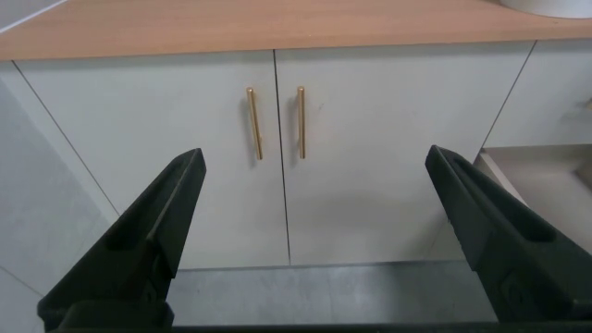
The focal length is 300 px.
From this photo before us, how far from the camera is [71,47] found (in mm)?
423

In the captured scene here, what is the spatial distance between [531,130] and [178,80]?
25.40 inches

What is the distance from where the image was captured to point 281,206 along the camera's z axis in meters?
0.688

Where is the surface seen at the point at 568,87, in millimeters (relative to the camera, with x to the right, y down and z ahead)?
(469, -142, 510)

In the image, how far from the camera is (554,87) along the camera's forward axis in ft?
1.669

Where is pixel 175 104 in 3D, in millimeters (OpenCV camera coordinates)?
(-194, -107, 494)

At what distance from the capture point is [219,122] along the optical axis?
52.3cm

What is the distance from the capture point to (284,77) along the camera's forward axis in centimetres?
46.9

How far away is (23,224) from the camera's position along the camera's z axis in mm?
498

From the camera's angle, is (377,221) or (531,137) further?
(377,221)

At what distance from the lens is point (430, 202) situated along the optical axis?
0.707 metres

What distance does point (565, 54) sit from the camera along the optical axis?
466mm

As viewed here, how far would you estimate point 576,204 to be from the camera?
0.720 metres

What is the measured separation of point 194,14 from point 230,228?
1.523ft

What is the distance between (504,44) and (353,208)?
419mm

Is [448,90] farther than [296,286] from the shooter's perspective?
No

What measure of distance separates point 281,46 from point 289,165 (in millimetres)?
239

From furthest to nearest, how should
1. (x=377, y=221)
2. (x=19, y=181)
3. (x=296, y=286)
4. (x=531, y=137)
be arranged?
(x=296, y=286) → (x=377, y=221) → (x=531, y=137) → (x=19, y=181)

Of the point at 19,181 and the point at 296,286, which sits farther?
the point at 296,286

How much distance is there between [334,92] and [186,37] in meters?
0.235

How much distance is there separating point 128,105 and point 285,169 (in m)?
0.298

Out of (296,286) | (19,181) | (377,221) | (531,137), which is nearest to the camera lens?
(19,181)

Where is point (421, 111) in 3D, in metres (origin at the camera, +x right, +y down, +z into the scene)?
(0.223, -0.103, 0.529)
